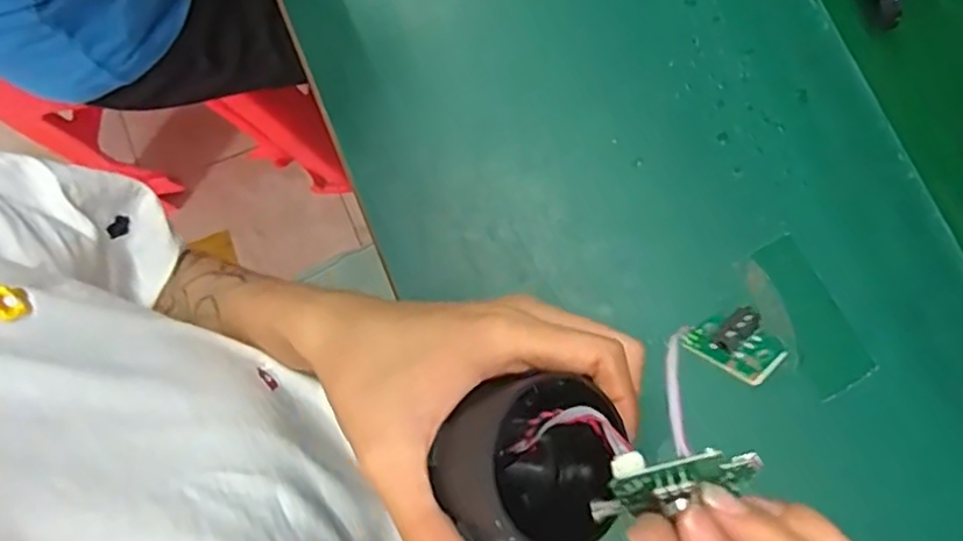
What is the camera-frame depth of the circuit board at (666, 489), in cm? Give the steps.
Edge pixels: (611, 478), (760, 470)
Physical size parallel to the image plane: about 4.5 cm
Size in the image = sqrt((760 - 611)^2 + (478 - 470)^2) = 149 px
Focal length: about 680 px
Distance from the camera = focal length * physical size / size in the image = 680 * 4.5 / 149 = 20.5 cm
